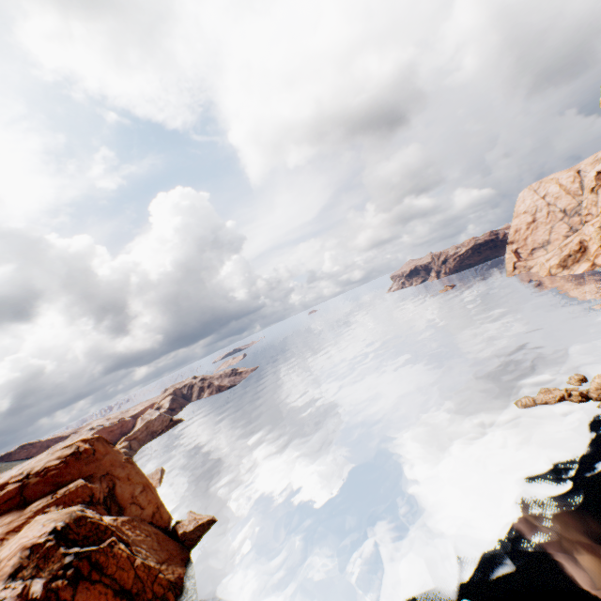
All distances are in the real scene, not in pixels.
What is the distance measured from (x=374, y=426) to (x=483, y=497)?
22594 millimetres

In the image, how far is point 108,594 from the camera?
85.3ft

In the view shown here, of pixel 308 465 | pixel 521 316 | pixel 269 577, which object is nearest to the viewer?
pixel 269 577

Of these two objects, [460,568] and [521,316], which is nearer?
[460,568]

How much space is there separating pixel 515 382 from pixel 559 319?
971 inches

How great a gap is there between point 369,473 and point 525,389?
25409mm

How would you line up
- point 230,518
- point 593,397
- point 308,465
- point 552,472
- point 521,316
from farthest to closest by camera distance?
point 521,316
point 308,465
point 230,518
point 593,397
point 552,472

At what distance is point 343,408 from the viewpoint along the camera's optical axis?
211 feet

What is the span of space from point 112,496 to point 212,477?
19.8 m

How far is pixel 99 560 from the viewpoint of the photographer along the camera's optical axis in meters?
27.1

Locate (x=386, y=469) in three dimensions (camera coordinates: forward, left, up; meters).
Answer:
(39.81, -11.38, -22.33)

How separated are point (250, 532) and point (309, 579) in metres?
13.1

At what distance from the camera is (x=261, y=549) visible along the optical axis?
35.8m

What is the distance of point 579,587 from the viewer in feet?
65.9

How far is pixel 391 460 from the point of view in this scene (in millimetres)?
41000

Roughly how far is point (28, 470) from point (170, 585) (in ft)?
83.6

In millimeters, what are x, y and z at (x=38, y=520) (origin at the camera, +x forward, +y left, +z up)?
(29906, 26121, -21916)

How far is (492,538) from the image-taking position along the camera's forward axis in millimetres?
25531

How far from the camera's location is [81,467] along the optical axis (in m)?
43.5

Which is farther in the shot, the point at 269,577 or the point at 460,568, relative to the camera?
the point at 269,577

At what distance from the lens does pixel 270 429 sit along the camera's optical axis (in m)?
70.7

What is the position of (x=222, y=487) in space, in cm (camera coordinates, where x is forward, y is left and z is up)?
(5438, 1419, -3390)

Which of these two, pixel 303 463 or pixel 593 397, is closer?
pixel 593 397
